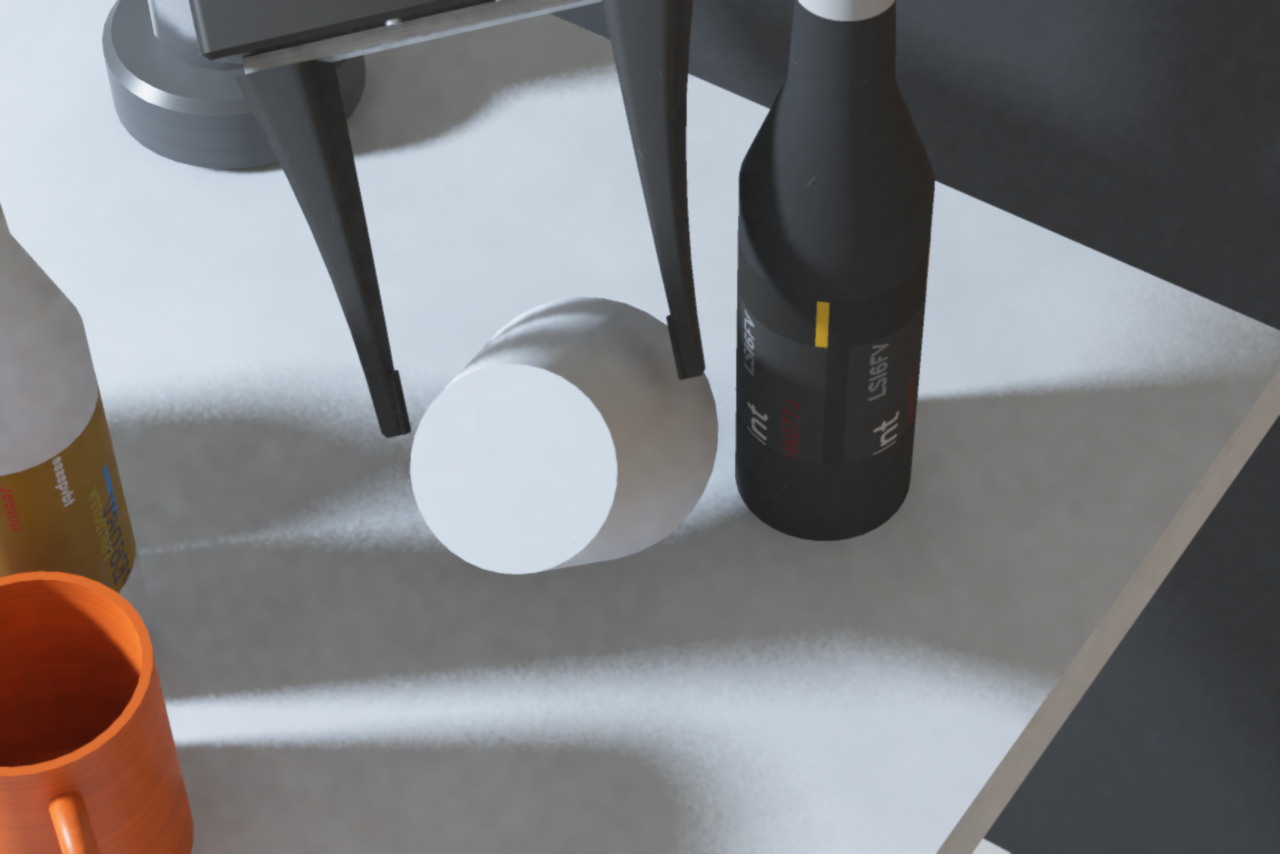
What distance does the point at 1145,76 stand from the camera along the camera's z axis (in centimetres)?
127.6

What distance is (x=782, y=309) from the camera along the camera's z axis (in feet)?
2.904

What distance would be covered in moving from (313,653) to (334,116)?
0.180 meters

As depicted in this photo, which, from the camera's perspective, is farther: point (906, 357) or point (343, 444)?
point (343, 444)

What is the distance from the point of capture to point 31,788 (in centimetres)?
80.2

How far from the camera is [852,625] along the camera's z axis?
93.8 centimetres

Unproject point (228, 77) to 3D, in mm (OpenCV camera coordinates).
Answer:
(-153, -130, 1068)

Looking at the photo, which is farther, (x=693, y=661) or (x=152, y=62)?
(x=152, y=62)

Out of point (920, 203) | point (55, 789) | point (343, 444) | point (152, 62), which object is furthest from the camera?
point (152, 62)

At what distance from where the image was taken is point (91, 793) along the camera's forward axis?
81.4 cm

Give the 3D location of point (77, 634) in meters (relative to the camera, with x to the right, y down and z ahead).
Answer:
(-0.169, 0.062, 0.861)

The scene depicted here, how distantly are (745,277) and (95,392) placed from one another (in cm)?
20.2

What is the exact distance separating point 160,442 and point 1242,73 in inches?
20.38

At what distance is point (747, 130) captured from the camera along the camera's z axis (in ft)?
3.596

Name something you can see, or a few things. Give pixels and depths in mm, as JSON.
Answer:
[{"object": "cup", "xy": [565, 441], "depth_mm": 813}]

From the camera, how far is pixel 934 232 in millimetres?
1058

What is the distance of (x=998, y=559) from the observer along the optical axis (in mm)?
956

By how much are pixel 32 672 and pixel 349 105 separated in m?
0.305
